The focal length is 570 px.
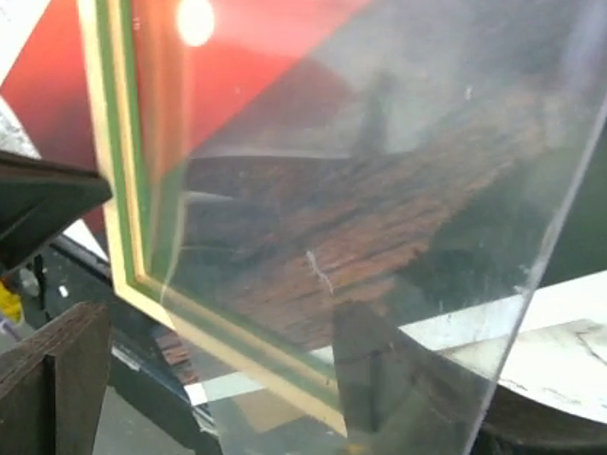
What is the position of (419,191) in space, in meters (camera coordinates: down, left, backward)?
(-0.015, -0.050, -0.255)

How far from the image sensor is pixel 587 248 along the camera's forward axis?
0.739 ft

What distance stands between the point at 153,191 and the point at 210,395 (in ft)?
0.517

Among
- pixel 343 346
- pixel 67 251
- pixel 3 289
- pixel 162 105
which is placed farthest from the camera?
pixel 3 289

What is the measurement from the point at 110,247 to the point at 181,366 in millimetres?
109

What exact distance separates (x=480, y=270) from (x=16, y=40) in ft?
1.133

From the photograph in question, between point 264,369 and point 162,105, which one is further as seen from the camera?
point 264,369

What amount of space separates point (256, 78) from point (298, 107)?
0.027 metres

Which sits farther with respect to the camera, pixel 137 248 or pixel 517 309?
pixel 137 248

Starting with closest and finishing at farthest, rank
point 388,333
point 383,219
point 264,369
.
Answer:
point 383,219 < point 388,333 < point 264,369

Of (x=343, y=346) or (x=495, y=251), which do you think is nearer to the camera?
(x=343, y=346)

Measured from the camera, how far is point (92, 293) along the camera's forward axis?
47.6 cm

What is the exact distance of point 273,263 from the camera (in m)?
0.324

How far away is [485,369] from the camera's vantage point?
0.273 metres

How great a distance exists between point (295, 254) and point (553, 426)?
0.245 meters

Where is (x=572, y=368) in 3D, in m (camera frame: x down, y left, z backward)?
(0.059, -0.113, -0.251)

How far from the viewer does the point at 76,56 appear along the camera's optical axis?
1.155 feet

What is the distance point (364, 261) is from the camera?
28.8 cm

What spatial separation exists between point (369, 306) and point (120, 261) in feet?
0.590

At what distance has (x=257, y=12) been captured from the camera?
0.872ft

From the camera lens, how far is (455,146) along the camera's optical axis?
23.8 centimetres

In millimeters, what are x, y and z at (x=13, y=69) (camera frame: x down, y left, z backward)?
(-116, 212, -400)

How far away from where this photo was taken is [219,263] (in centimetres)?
35.2
